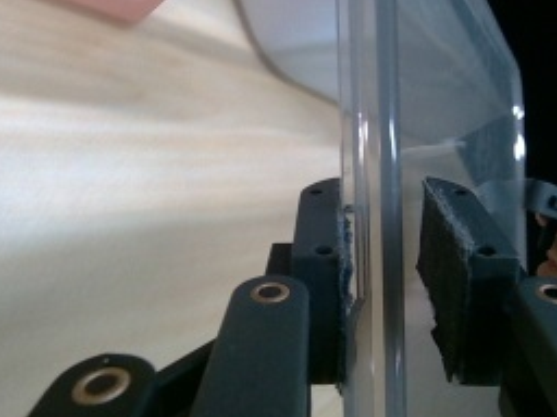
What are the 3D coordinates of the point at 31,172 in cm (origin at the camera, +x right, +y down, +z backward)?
(-6.5, -1.0, -13.5)

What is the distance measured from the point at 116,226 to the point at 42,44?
6.3 centimetres

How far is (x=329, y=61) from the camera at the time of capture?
26.2 cm

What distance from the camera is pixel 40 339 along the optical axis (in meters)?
0.118

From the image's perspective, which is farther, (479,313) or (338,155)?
(338,155)

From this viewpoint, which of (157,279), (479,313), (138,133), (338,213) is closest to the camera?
(479,313)

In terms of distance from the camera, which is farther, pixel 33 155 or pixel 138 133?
pixel 138 133

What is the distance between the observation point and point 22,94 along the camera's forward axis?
5.62 inches

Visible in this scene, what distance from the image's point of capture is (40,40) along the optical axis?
0.156 meters

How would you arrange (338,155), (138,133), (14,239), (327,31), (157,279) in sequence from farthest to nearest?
(338,155) > (327,31) > (138,133) > (157,279) > (14,239)

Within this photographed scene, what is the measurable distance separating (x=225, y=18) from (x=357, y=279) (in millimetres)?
207

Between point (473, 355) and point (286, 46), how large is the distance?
0.218m

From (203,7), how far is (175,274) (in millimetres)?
151

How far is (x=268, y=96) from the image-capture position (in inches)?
9.86

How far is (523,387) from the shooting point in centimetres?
6.7

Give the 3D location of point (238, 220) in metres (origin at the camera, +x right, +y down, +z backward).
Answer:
(-0.015, 0.004, -0.188)

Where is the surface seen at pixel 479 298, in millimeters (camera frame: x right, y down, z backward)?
(32, 14, -72)

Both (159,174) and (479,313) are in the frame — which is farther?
(159,174)

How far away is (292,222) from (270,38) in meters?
0.113

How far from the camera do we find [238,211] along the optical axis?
0.627 feet

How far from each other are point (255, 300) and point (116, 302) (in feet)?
0.251

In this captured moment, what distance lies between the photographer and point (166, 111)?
0.185 metres

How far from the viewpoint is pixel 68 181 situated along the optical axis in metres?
0.142
